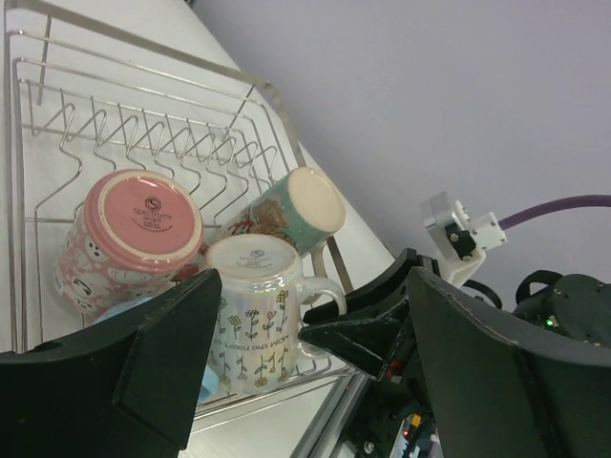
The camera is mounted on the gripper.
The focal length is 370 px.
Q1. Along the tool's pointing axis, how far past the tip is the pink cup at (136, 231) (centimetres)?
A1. 8.3 centimetres

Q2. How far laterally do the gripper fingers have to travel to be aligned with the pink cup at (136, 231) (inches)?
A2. Left by 4.8 inches

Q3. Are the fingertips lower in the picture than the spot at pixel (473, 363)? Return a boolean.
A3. False

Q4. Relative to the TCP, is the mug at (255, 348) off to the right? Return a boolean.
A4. False

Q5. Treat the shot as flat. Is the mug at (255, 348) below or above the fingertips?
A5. Below

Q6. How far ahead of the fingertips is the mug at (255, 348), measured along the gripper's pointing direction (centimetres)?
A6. 3.8 centimetres

